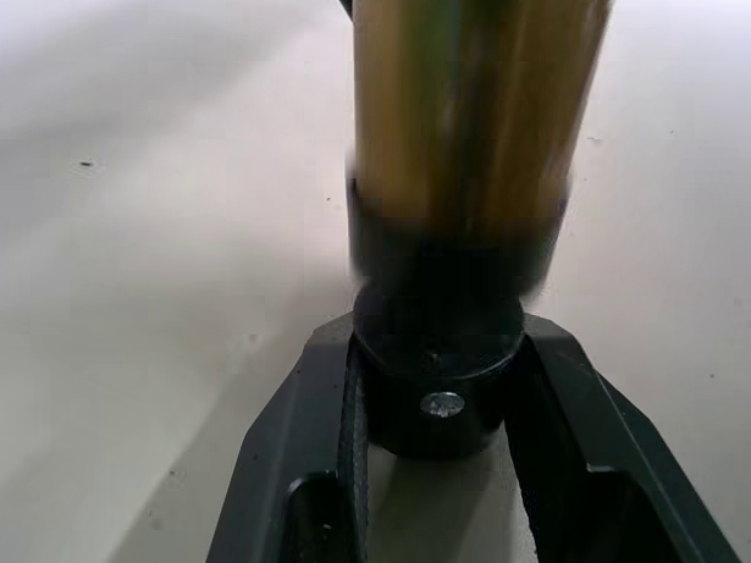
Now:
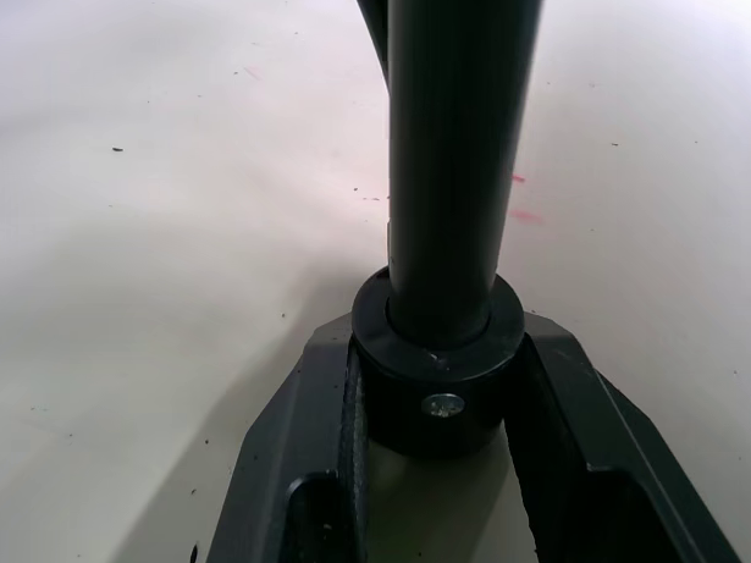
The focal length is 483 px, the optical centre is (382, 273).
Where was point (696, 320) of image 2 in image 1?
[697, 316]
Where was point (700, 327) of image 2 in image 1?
[701, 324]
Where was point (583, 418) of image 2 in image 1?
on the gripper
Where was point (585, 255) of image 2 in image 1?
[584, 252]
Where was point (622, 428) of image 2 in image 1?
on the gripper
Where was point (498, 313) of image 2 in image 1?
on the gripper
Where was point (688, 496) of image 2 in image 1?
on the gripper
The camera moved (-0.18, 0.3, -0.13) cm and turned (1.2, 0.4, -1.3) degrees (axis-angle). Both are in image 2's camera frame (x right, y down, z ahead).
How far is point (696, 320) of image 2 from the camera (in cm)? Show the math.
Match in image 1: (697, 316)
Lens distortion: small
Without the rotation = (697, 316) rotated by (-1.2, -0.4, 1.3) degrees = (692, 333)
Parallax in y = 333 - 320 = 13 px
Pixels from centre = 333 - 273 = 60 px
Depth = (focal length * move down - pixels from centre * move ahead) / parallax = (483 * 0.3 - 60 * (-0.13)) / 13 = (144.9 - (-7.8)) / 13 = 152.7 / 13 = 11.7 cm
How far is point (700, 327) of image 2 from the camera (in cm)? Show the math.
Match in image 1: (701, 324)
Lens distortion: small
Without the rotation = (701, 324) rotated by (-1.2, -0.4, 1.3) degrees = (696, 341)
Parallax in y = 341 - 327 = 14 px
Pixels from centre = 341 - 273 = 68 px
Depth = (focal length * move down - pixels from centre * move ahead) / parallax = (483 * 0.3 - 68 * (-0.13)) / 14 = (144.9 - (-8.84)) / 14 = 153.74 / 14 = 11.0 cm
